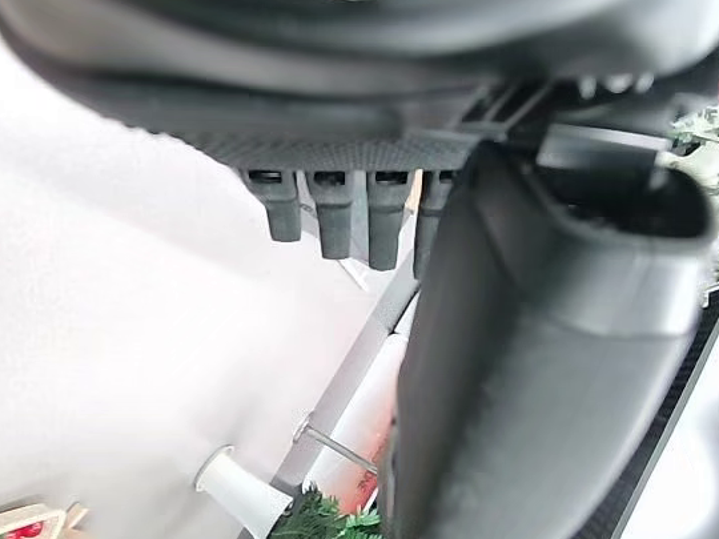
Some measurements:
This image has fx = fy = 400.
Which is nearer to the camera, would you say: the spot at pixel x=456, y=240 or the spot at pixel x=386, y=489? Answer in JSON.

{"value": "spot at pixel x=456, y=240"}

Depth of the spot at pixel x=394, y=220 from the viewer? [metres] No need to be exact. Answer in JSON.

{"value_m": 0.14}

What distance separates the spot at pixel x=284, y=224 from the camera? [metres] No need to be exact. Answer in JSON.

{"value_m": 0.15}

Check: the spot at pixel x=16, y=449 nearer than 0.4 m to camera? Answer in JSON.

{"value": false}

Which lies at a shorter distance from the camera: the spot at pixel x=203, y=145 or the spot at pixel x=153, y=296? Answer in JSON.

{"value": "spot at pixel x=203, y=145"}

